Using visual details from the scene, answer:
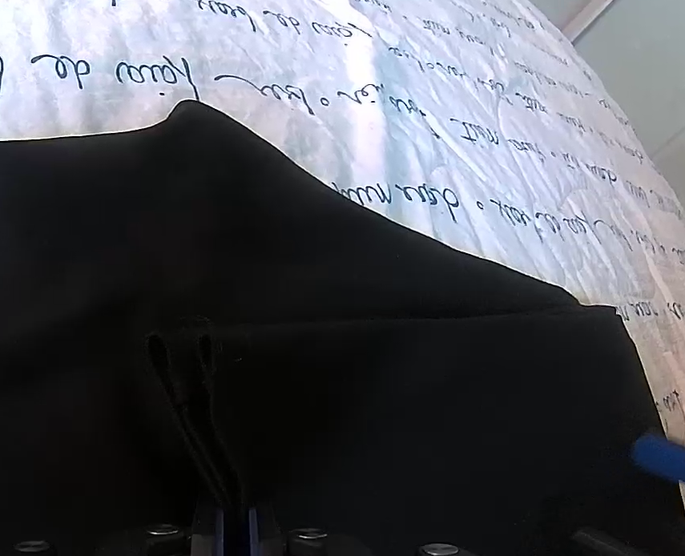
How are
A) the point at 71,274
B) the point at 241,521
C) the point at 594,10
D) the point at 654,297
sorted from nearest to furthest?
1. the point at 241,521
2. the point at 71,274
3. the point at 654,297
4. the point at 594,10

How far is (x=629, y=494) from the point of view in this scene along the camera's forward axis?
0.249 meters

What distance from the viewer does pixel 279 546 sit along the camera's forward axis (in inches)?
4.04

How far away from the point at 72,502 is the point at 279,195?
12.3 cm

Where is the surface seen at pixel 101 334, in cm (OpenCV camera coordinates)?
(-6.4, 1.4, 15.0)

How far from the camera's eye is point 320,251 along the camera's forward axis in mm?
210

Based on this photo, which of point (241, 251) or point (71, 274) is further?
point (241, 251)

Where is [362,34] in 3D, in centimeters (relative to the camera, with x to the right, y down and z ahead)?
(1.7, -15.1, 34.9)

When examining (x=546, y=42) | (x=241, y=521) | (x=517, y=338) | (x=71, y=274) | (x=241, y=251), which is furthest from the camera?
(x=546, y=42)

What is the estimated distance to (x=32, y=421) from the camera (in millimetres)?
128

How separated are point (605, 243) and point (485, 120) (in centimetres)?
12.0

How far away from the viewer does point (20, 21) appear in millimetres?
203

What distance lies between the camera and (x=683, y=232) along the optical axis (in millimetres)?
557

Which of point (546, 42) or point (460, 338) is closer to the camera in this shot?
point (460, 338)

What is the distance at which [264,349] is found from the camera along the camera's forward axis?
173mm

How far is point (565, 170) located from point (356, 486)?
33.3 cm

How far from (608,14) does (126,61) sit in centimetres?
103.2

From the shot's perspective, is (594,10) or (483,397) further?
(594,10)

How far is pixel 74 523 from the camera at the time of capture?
0.398 ft

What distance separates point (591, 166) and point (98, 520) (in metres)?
0.468

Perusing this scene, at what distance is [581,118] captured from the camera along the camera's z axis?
0.537m

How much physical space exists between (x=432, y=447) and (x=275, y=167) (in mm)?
110

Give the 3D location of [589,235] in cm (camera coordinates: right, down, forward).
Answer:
(17.2, -3.4, 38.9)
